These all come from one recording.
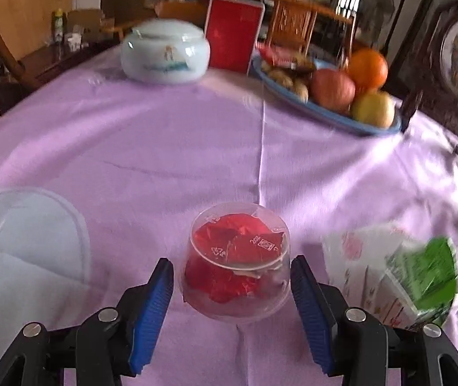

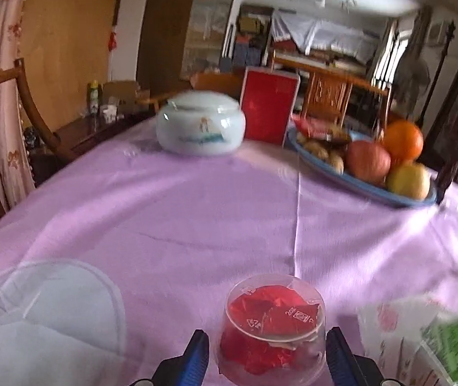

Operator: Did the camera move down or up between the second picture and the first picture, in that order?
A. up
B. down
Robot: B
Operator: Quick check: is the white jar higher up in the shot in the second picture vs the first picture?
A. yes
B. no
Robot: B
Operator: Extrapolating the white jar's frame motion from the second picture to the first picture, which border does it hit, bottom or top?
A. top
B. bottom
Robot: A
